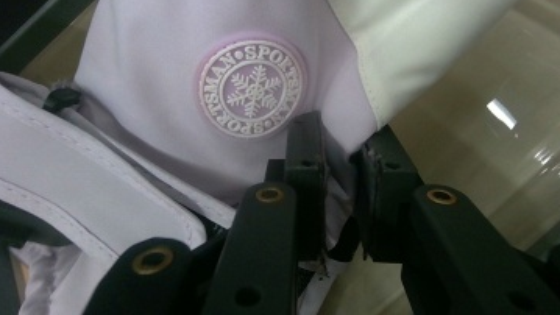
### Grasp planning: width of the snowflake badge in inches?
about 1.1 inches

